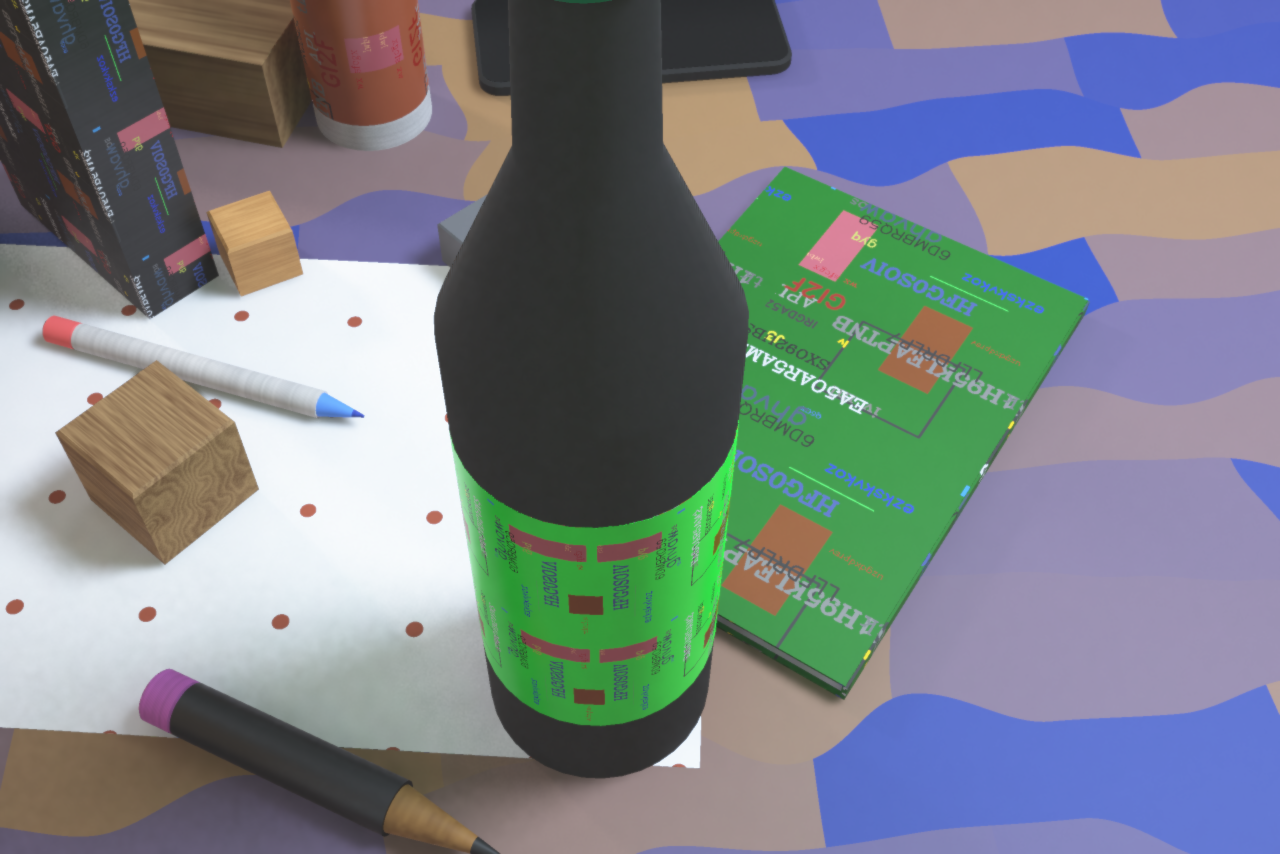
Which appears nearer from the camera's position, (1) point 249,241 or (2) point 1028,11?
(1) point 249,241

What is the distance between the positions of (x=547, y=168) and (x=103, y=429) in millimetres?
275

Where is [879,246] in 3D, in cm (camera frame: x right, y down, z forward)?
(10.4, -7.8, 59.6)

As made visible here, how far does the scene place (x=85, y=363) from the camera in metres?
0.56

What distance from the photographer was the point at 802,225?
60.3 cm

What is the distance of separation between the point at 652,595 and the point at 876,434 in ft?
0.63

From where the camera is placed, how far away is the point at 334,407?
539 mm

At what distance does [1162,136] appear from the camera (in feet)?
2.16

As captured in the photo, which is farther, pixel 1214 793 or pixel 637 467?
pixel 1214 793

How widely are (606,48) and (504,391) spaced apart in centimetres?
8.6

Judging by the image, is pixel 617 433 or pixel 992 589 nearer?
pixel 617 433

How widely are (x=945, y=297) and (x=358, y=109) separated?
0.28m

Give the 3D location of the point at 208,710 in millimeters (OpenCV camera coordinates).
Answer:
(-141, 92, 448)

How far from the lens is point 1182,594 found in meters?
0.50

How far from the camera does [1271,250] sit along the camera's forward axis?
611mm

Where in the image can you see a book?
(864, 414)

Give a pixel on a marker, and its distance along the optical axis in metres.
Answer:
(196,369), 0.548 metres

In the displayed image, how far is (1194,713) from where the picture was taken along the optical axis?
47.3 centimetres

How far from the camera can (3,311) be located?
579 mm
